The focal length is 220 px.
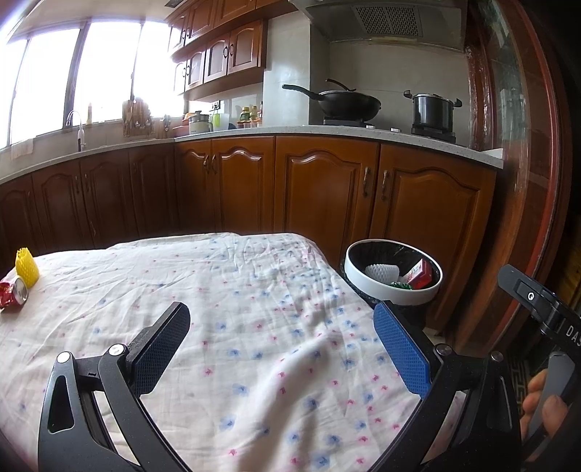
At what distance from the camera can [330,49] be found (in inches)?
41.90

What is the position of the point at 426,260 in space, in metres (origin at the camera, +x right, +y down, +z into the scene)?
(0.315, 0.048, 0.406)

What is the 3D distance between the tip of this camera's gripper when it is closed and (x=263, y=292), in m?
0.219

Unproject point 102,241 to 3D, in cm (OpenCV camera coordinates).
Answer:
(-116.3, 1.9, 114.0)

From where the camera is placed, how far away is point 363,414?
0.516 feet

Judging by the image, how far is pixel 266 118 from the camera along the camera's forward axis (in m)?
1.256

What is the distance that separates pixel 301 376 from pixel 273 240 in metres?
0.346

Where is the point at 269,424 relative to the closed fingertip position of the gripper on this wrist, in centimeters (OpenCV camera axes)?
(-0.9, 12.7, 1.5)

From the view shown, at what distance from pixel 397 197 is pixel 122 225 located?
5.153ft

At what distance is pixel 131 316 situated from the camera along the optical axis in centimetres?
26.0

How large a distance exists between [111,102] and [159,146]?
826 mm

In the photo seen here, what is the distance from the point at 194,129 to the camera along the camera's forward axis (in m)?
1.512

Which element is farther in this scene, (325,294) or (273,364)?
(325,294)

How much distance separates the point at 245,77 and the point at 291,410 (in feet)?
5.910

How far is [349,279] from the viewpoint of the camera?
379 millimetres

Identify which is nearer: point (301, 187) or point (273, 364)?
point (273, 364)

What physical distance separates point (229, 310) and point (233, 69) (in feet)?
5.215

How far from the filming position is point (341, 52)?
3.405 feet

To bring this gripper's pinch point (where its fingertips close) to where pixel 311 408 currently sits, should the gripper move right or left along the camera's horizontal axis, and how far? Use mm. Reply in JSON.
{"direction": "right", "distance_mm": 31}

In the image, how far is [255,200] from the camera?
1110mm

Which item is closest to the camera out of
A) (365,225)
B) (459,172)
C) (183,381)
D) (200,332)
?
(183,381)

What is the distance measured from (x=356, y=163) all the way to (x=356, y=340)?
67.9 centimetres

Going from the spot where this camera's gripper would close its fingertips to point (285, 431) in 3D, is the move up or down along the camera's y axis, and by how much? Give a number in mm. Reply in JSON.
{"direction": "down", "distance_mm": 133}

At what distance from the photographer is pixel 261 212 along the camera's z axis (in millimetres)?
1114

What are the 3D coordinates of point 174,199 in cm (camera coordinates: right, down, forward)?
(-78.3, -29.1, 151.9)

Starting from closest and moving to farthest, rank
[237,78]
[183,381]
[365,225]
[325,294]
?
1. [183,381]
2. [325,294]
3. [365,225]
4. [237,78]

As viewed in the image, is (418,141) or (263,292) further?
(418,141)
